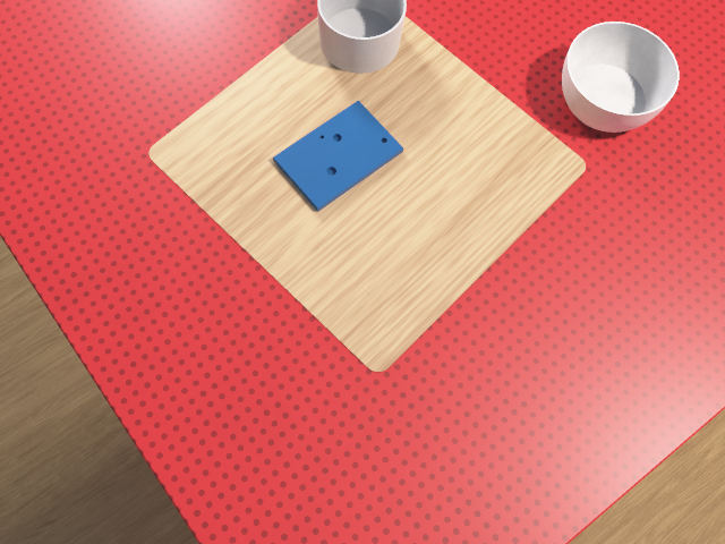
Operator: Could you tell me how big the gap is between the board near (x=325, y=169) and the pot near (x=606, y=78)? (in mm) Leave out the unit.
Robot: 200
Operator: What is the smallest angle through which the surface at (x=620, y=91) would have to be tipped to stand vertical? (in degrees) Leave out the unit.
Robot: 90
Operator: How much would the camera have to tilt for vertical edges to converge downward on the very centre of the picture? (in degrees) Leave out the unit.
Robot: 22
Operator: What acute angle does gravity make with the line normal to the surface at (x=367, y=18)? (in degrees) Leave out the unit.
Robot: 0
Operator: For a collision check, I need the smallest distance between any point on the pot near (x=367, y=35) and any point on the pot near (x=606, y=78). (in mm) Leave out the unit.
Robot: 192
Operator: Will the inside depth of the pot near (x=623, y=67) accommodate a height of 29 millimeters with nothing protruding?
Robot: yes
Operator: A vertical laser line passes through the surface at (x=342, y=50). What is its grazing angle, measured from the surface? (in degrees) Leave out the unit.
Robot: 2
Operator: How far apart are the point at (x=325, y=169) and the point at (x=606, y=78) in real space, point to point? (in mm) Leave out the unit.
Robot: 368
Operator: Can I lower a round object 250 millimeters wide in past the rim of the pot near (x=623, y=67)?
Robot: no
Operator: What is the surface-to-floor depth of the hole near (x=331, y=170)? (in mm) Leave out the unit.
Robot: 6
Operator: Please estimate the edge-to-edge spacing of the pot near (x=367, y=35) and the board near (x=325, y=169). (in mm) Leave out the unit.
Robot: 43
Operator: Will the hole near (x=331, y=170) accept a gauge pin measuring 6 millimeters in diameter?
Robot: yes
